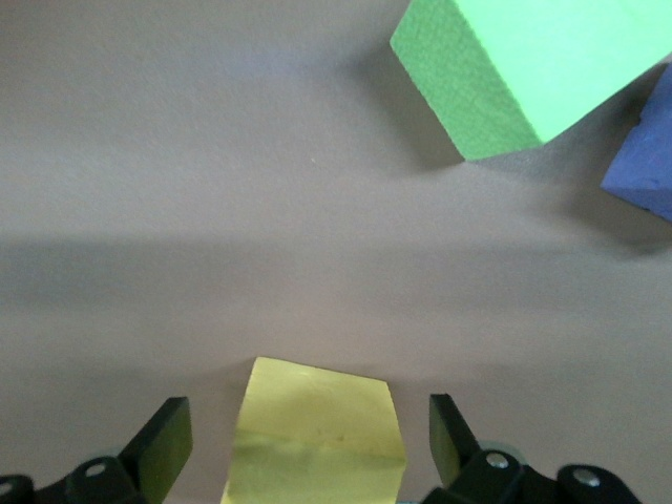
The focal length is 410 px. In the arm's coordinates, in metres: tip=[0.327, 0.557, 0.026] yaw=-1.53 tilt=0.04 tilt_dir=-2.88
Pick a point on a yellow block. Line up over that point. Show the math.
Yellow block: at (318, 440)
Going straight down, the gripper lands at: (311, 401)
Offset right in the picture ≈ 0.004 m
Offset up in the picture ≈ 0.000 m
Picture right, in the arm's axes = (cos(yaw), sin(yaw)) = (cos(-1.53), sin(-1.53)) = (0.041, -0.999)
Picture up, in the arm's axes = (-sin(yaw), cos(yaw)) = (0.999, 0.041)
Move = offset right × picture right + offset up × picture up = 0.004 × (0.041, -0.999) + 0.000 × (0.999, 0.041) = (0.000, -0.004) m
Target = tip + move = (0.327, 0.557) + (0.000, -0.004) = (0.327, 0.553) m
Length of the move = √(0.000² + (-0.004)²) = 0.004 m
Lined up already (within 0.02 m)? 0.004 < 0.02, so yes
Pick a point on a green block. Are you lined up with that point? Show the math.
Green block: at (507, 72)
Going straight down, the gripper lands at: (311, 401)
Offset right in the picture ≈ 0.061 m
Offset up in the picture ≈ 0.118 m
Picture right, in the arm's axes = (cos(yaw), sin(yaw)) = (cos(-1.53), sin(-1.53)) = (0.041, -0.999)
Picture up, in the arm's axes = (-sin(yaw), cos(yaw)) = (0.999, 0.041)
Move = offset right × picture right + offset up × picture up = 0.061 × (0.041, -0.999) + 0.118 × (0.999, 0.041) = (0.120, -0.056) m
Target = tip + move = (0.327, 0.557) + (0.120, -0.056) = (0.447, 0.501) m
Length of the move = √(0.120² + (-0.056)²) = 0.132 m
Lined up (within 0.02 m)? 0.132 ≥ 0.02, so no
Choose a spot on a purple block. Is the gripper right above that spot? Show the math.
Purple block: at (637, 177)
Going straight down, the gripper lands at: (311, 401)
Offset right in the picture ≈ 0.133 m
Offset up in the picture ≈ 0.089 m
Picture right, in the arm's axes = (cos(yaw), sin(yaw)) = (cos(-1.53), sin(-1.53)) = (0.041, -0.999)
Picture up, in the arm's axes = (-sin(yaw), cos(yaw)) = (0.999, 0.041)
Move = offset right × picture right + offset up × picture up = 0.133 × (0.041, -0.999) + 0.089 × (0.999, 0.041) = (0.094, -0.129) m
Target = tip + move = (0.327, 0.557) + (0.094, -0.129) = (0.421, 0.428) m
Length of the move = √(0.094² + (-0.129)²) = 0.160 m
Lined up (within 0.02 m)? 0.160 ≥ 0.02, so no
